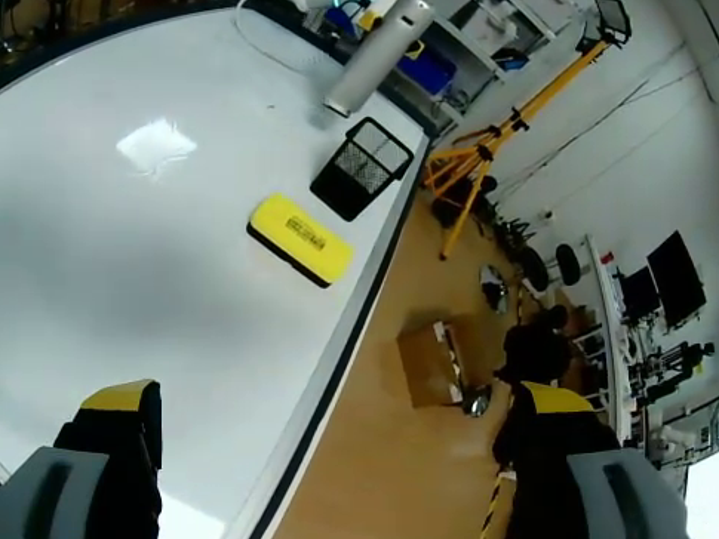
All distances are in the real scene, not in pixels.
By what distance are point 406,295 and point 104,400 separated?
1520 millimetres

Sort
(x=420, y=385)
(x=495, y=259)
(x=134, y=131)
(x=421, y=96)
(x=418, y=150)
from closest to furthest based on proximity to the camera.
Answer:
1. (x=134, y=131)
2. (x=418, y=150)
3. (x=420, y=385)
4. (x=421, y=96)
5. (x=495, y=259)

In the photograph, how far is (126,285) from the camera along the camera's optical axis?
0.21 m

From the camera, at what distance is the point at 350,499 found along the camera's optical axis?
94.7 cm

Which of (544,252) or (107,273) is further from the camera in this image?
(544,252)

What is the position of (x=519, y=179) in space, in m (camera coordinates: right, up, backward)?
(1.389, 0.746, -2.360)

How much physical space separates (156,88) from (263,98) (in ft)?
0.55

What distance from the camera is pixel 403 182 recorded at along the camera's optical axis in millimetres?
512

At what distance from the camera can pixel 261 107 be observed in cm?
40.1

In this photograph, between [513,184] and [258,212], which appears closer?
[258,212]

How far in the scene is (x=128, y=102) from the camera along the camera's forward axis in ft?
0.89

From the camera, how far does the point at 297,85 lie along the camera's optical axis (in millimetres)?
478

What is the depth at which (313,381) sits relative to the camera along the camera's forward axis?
279 mm

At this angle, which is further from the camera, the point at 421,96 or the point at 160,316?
the point at 421,96

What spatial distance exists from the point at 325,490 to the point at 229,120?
1.15 meters

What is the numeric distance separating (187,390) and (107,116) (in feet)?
1.07

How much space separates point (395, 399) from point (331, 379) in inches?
42.28

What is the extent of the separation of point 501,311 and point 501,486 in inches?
46.42

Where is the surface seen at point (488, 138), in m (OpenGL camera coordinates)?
(0.881, 0.863, -1.843)

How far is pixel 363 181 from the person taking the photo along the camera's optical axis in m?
0.35

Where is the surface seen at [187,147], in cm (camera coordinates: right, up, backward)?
(-19.8, 14.1, -30.3)

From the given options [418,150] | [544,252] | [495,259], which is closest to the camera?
[418,150]

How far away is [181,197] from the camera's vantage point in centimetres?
27.5
